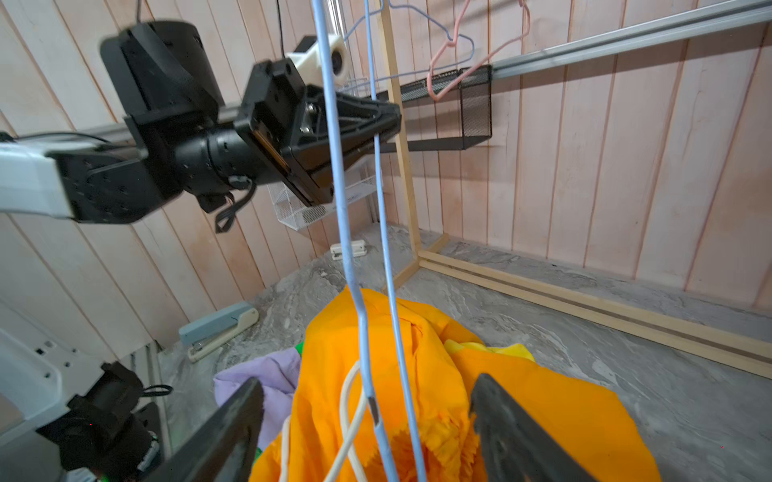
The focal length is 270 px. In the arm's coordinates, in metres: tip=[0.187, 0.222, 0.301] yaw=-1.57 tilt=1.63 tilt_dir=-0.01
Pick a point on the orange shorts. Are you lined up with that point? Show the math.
Orange shorts: at (543, 401)
Where the gripper would land if lowered straight down: below the picture
Offset right in the picture ≈ 0.111 m
Offset up in the picture ≈ 0.090 m
Picture right, in the arm's axes = (cos(yaw), sin(yaw)) = (cos(-1.57), sin(-1.57)) = (0.001, -1.000)
Picture up, in the arm's axes = (-sin(yaw), cos(yaw)) = (1.000, 0.001)
Move = offset right × picture right + offset up × picture up = 0.111 × (0.001, -1.000) + 0.090 × (1.000, 0.001) = (0.090, -0.111) m
Target = tip + move = (0.187, 0.222) + (0.090, -0.111) = (0.277, 0.111) m
Length of the move = √(0.090² + (-0.111)²) = 0.143 m
Lined up (within 0.02 m)? 0.143 ≥ 0.02, so no
